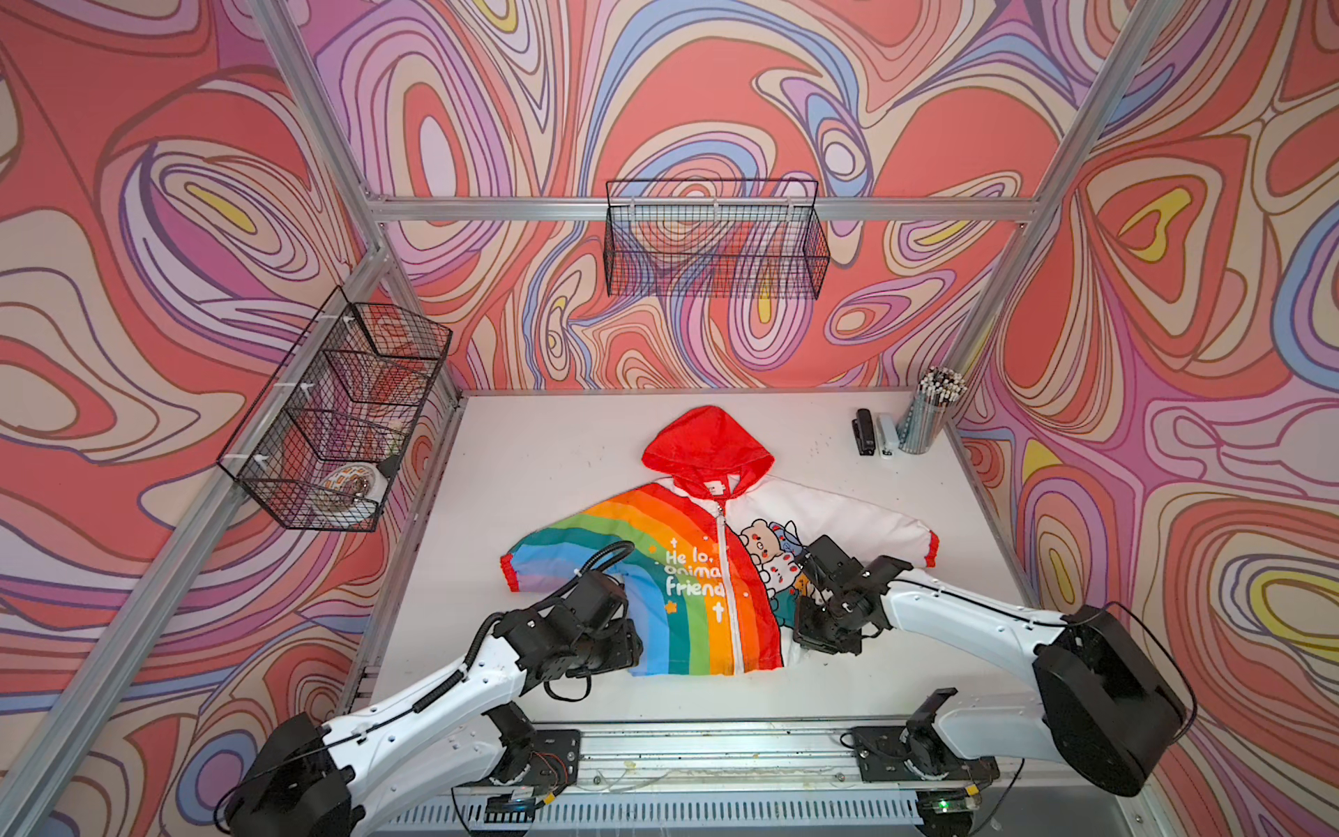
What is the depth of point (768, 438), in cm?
113.2
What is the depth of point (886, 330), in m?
1.138
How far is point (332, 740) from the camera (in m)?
0.432
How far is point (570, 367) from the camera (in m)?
1.210
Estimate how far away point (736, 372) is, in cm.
123.3
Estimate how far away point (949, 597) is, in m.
0.555
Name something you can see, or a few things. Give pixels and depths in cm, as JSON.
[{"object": "black stapler", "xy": [863, 425], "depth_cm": 111.4}, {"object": "metal cup of pencils", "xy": [919, 421], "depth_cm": 104.7}, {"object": "round item in left basket", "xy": [354, 488], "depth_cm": 72.0}]
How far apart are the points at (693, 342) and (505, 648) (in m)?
0.791
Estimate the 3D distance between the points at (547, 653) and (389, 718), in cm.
15.9
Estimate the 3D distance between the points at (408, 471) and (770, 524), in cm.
75.7
